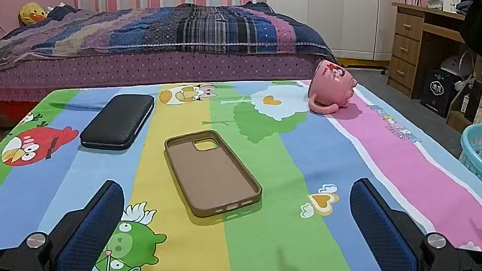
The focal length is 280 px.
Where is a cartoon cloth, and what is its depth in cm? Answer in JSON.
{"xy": [280, 260], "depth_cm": 20.5}
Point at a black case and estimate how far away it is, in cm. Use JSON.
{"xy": [118, 122], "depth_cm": 39.7}
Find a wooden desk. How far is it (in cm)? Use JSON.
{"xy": [424, 44], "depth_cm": 174.9}
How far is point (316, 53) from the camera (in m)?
1.202
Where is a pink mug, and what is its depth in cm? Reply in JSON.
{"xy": [332, 88], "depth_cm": 46.3}
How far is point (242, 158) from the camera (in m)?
0.344
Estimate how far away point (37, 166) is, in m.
0.300
